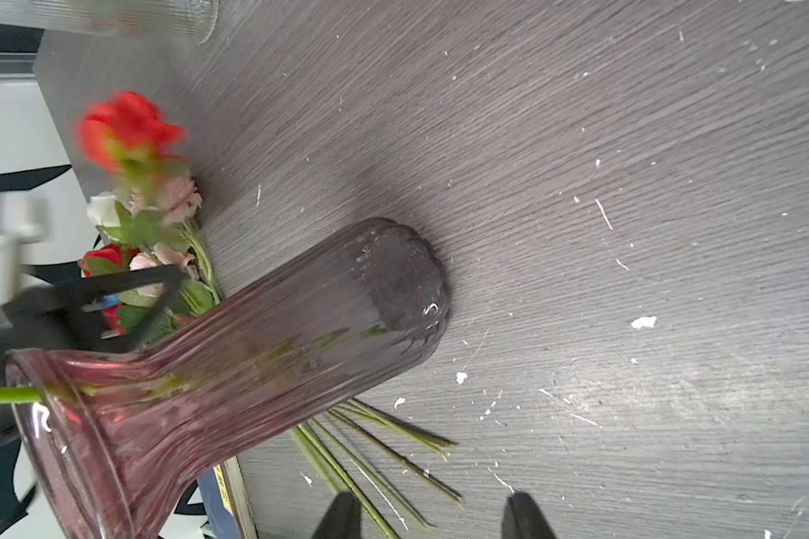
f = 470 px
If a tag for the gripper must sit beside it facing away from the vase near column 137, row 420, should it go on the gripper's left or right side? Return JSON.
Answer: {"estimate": "right"}
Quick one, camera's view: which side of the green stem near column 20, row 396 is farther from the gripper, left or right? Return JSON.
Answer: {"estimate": "left"}
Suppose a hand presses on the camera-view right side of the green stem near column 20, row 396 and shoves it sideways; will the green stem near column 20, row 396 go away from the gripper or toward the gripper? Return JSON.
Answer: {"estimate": "away from the gripper"}
